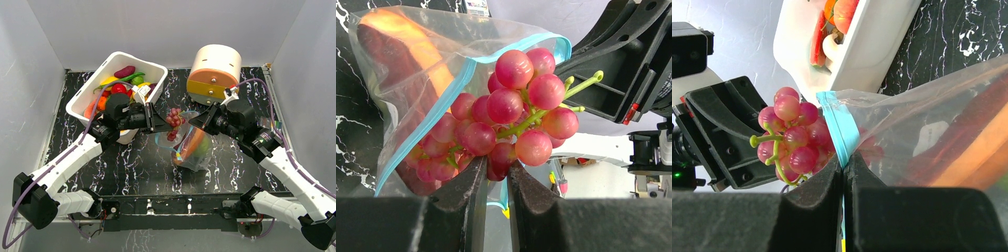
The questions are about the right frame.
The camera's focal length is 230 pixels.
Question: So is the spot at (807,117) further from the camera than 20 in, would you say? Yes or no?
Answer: No

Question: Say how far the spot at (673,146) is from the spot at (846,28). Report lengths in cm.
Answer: About 39 cm

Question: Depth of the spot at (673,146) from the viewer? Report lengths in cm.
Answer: About 27 cm

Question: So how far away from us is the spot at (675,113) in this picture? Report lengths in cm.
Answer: About 21 cm

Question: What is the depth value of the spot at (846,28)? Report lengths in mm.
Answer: About 508 mm

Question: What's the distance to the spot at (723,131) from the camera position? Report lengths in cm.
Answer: About 22 cm

